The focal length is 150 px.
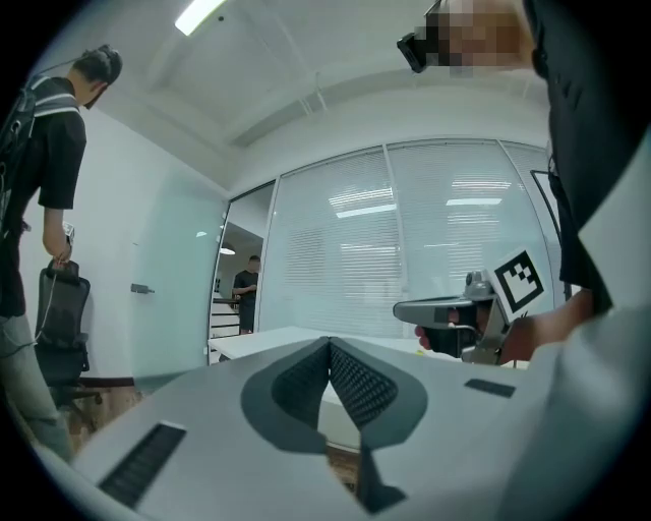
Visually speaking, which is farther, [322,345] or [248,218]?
[248,218]

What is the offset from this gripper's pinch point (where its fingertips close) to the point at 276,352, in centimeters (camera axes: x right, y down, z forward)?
(-3.9, 0.4, -2.6)

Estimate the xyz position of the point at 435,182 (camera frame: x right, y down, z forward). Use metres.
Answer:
(0.783, -0.554, 0.886)

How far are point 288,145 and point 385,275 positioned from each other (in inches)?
72.54

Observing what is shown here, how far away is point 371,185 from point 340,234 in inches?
18.09

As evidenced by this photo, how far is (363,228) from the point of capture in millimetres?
1026

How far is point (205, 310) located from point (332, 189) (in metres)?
1.841

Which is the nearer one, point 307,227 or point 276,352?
point 276,352

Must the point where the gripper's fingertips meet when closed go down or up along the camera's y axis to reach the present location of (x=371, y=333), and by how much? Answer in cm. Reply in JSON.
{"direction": "down", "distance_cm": 38.5}

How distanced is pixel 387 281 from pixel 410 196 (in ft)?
1.997

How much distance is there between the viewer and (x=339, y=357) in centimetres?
9.0

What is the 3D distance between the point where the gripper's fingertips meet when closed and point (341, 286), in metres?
0.894

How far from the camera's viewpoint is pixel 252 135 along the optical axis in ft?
5.933

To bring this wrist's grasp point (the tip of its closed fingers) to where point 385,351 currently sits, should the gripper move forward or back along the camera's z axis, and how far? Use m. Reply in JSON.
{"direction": "back", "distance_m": 0.027}

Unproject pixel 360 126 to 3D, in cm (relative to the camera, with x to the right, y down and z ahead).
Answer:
(35.9, -138.5, 127.1)

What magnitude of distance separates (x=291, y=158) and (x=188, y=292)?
5.967 ft

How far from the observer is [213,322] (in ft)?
5.513

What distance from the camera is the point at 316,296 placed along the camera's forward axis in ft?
3.402

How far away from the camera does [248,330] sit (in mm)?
1895

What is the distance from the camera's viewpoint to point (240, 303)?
2.011 m

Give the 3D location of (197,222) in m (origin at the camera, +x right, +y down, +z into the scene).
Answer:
(-1.421, -0.422, 1.388)

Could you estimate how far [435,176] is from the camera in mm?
893

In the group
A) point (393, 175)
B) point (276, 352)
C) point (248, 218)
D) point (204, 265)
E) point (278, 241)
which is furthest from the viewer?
point (248, 218)

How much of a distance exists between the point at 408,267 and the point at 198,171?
2.333 m

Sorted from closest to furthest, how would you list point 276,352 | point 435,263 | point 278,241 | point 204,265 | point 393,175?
point 276,352
point 435,263
point 393,175
point 278,241
point 204,265

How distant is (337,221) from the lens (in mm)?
1119
